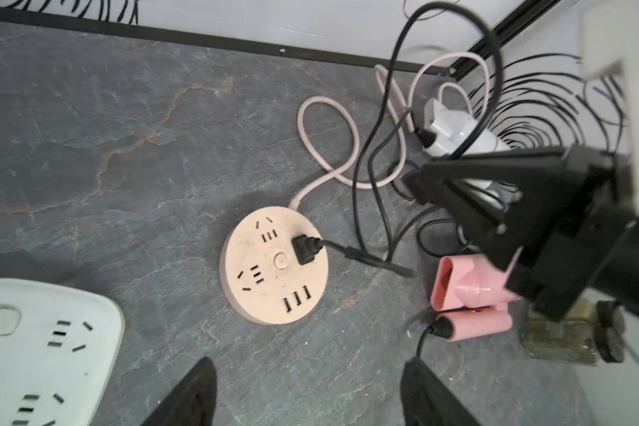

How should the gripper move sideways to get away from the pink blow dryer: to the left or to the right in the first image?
left

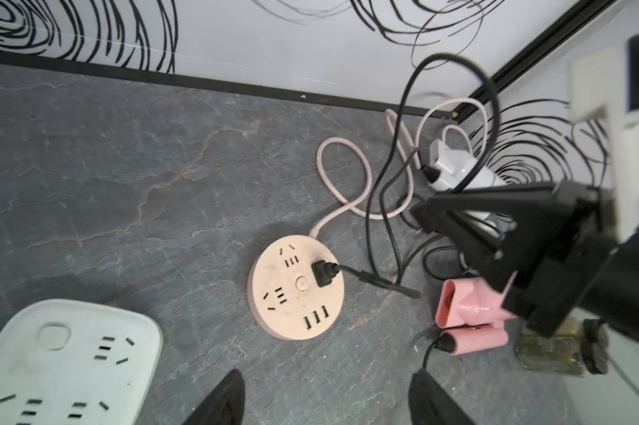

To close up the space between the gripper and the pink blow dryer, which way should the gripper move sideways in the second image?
right

